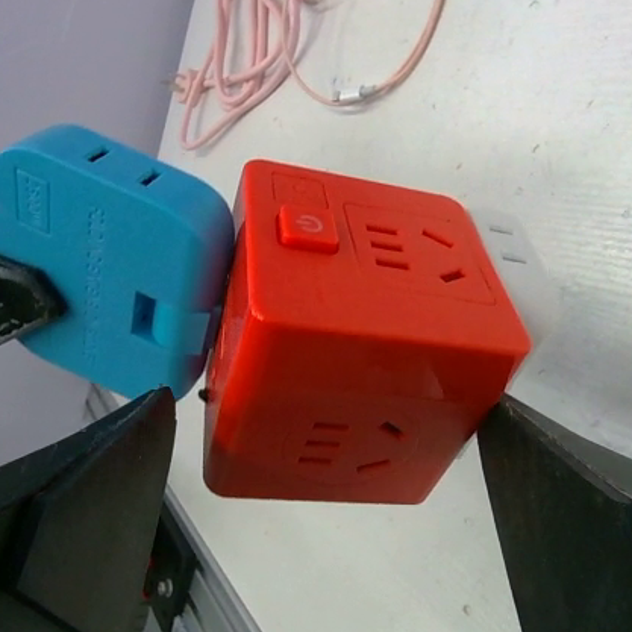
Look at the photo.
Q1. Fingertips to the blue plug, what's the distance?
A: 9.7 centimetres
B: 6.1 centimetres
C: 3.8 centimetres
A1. B

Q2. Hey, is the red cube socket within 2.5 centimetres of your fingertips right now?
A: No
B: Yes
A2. A

